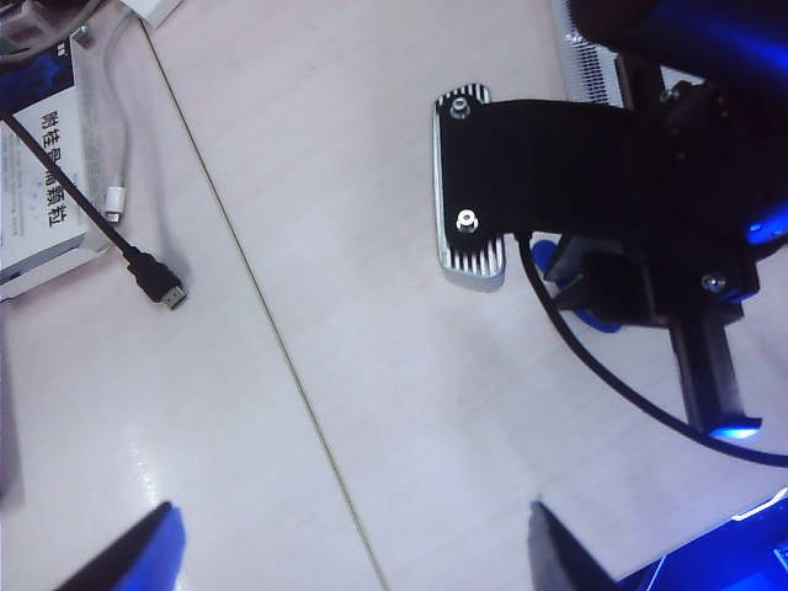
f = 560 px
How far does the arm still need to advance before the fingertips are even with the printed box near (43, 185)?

12.1 inches

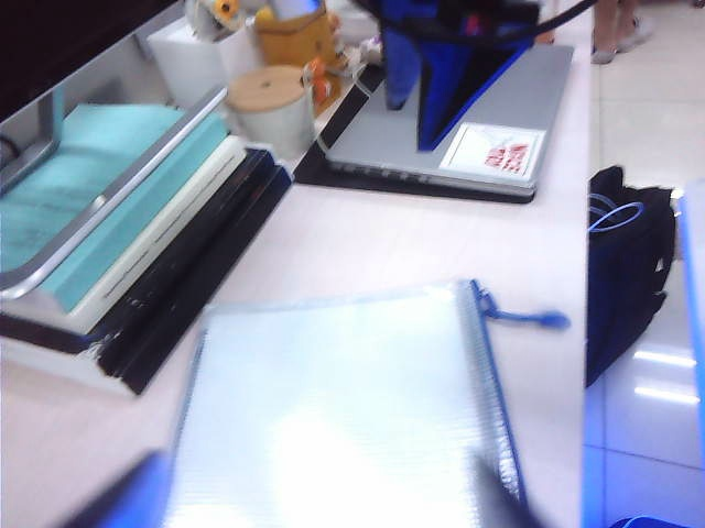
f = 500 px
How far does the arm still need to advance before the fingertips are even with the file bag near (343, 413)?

7.7 inches

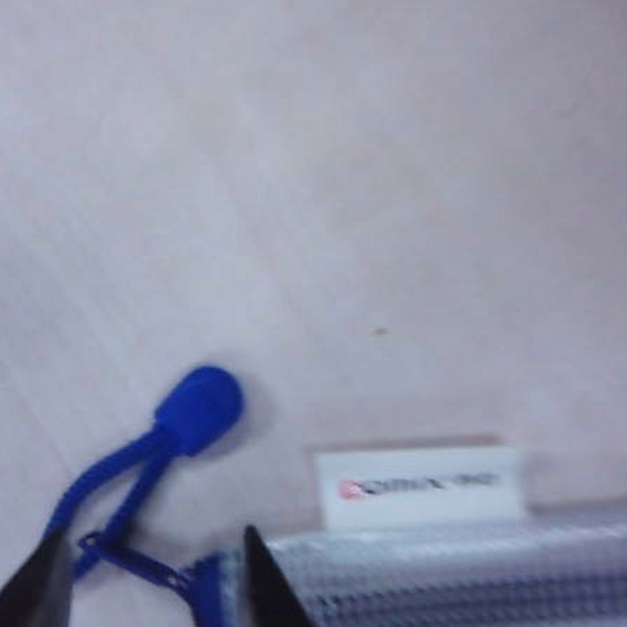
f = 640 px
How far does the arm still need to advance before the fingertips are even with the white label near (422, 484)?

1.2 inches

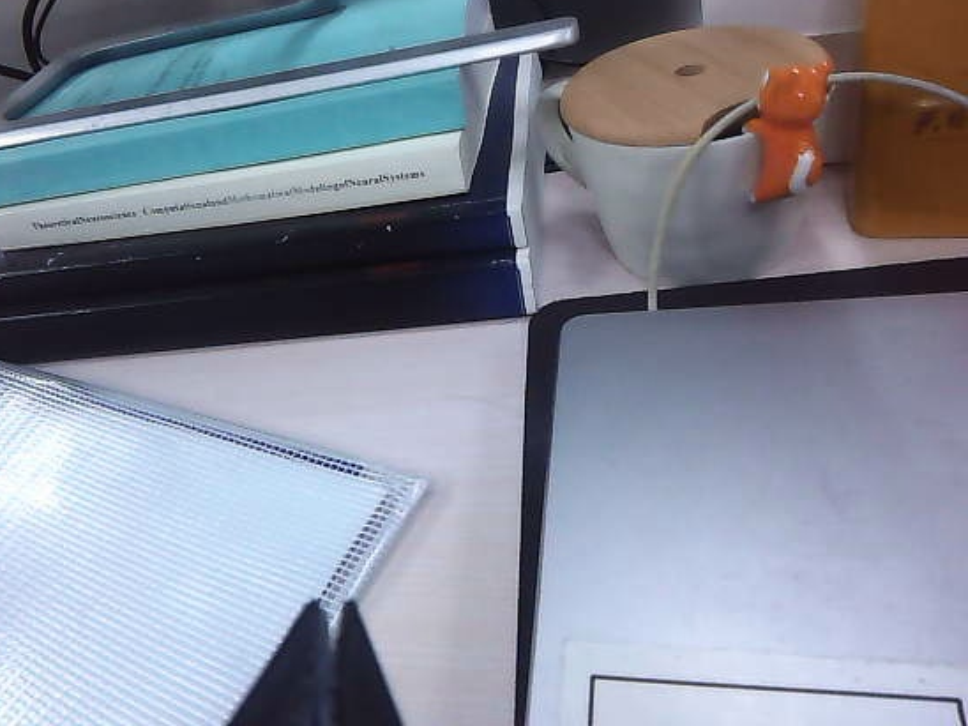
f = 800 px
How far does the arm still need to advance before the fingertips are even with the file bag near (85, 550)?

5.5 inches

